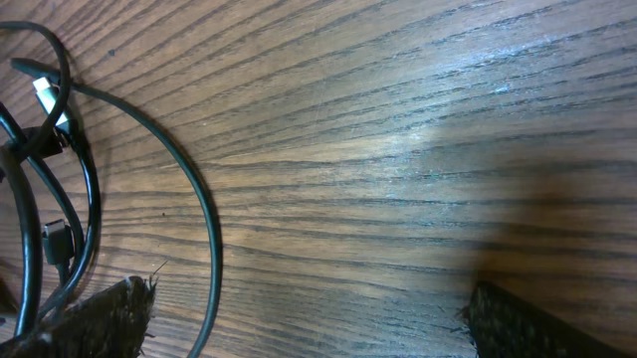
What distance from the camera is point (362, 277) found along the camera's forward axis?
0.114 metres

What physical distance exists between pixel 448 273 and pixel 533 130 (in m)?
0.049

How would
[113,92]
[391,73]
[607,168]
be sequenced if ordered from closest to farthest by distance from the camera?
1. [607,168]
2. [391,73]
3. [113,92]

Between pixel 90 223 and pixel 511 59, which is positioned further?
pixel 90 223

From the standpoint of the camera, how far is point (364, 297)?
11.4 cm

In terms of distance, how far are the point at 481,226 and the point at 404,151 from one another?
3.2cm

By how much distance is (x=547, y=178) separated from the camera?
8.8 centimetres

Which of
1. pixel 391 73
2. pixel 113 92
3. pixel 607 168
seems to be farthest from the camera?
pixel 113 92

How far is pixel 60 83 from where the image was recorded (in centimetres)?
17.8

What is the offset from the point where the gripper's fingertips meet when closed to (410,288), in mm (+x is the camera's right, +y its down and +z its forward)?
(32, 2, 12)

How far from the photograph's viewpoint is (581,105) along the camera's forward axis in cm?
8.3

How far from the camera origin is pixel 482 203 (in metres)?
0.095

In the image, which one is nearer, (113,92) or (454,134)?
(454,134)

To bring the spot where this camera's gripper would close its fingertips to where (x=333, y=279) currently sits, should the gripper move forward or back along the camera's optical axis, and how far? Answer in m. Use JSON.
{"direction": "forward", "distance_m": 0.024}

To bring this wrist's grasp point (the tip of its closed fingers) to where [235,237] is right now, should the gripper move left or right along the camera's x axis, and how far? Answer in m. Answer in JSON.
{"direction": "left", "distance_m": 0.034}

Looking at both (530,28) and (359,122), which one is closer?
(530,28)

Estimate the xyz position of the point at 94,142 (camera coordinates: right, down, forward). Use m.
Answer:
(-0.122, -0.019, 0.176)

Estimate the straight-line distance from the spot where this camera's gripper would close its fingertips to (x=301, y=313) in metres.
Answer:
0.037

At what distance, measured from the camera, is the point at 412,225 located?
10.5cm

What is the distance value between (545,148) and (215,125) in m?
0.118

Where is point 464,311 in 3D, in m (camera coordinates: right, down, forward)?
(0.046, 0.042, 0.100)

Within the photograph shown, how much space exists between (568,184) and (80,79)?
22.5 cm

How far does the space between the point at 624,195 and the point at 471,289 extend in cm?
4.6

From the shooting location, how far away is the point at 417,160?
102 mm

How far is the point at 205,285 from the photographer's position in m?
0.148

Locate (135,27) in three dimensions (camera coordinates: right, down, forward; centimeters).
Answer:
(-8.7, -7.2, 15.4)

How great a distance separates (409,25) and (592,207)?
0.237 ft
